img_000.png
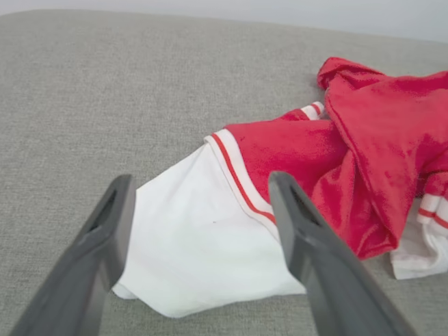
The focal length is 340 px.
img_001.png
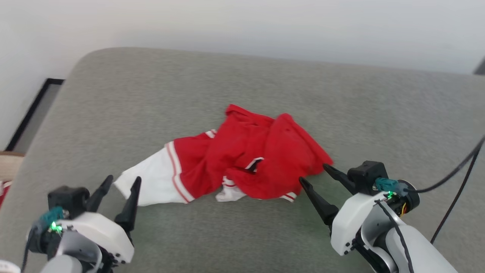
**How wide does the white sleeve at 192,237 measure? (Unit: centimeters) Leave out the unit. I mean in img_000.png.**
8.9

